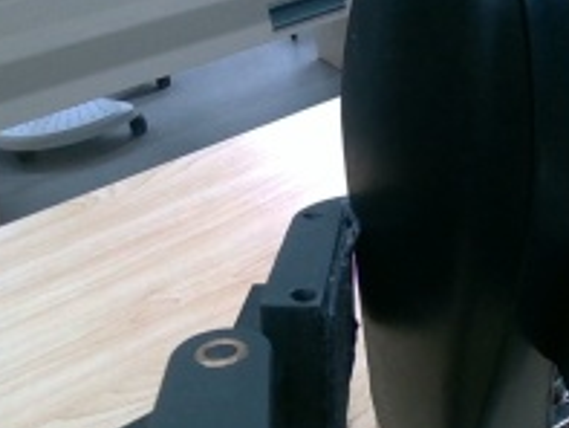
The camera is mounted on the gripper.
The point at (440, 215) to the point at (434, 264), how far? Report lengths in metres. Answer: I'd say 0.007 m.
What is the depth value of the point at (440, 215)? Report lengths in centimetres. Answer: Close to 8.0 cm.
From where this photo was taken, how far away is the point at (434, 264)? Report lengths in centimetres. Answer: It's about 8.3 cm away.
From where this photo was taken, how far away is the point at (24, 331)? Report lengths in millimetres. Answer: The depth is 437 mm.
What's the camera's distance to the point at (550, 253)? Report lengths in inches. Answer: Somewhere near 3.0 in.
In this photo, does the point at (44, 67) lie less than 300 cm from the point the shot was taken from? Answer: yes
